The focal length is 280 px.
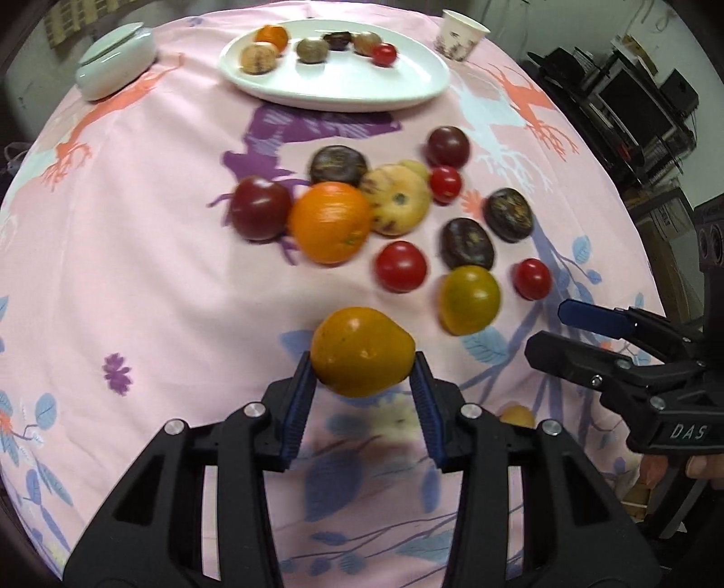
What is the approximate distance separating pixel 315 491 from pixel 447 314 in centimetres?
12.7

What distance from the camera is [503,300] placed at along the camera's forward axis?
0.19 metres

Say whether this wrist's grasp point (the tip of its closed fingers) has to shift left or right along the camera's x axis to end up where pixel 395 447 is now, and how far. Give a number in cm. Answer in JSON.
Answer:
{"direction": "right", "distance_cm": 1.9}

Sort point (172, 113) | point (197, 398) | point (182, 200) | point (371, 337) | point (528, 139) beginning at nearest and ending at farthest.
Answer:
point (371, 337) → point (197, 398) → point (182, 200) → point (172, 113) → point (528, 139)

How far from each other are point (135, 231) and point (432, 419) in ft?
0.71

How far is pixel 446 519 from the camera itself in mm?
122

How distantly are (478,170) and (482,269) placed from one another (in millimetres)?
128

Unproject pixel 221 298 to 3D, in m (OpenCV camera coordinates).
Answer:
(-0.084, 0.006, 0.152)

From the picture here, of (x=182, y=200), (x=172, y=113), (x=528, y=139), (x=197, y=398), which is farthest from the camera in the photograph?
(x=528, y=139)

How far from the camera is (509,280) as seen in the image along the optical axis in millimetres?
196

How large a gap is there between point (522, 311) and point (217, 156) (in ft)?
0.88

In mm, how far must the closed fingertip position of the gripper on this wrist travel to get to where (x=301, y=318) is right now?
47

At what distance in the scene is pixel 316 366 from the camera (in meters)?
0.10

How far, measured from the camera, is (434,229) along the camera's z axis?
195 mm

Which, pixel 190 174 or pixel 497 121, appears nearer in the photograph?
pixel 190 174

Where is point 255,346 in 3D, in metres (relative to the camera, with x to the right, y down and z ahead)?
(-0.060, 0.033, 0.147)

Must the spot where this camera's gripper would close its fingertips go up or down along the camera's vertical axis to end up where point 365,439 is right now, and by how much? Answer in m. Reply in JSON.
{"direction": "down", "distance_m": 0.048}

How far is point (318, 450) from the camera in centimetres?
12.7

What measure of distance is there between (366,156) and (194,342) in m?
0.18

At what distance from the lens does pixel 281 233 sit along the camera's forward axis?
0.563 ft

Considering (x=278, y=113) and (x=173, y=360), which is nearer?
(x=173, y=360)

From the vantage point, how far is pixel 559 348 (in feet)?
0.33

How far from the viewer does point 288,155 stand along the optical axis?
7.55 inches

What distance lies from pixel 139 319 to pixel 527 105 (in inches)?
20.24

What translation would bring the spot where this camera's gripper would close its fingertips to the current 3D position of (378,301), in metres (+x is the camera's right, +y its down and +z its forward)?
(0.010, -0.026, 0.039)

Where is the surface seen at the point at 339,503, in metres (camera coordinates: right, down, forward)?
(-0.013, 0.120, 0.120)

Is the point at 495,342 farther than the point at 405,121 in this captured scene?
No
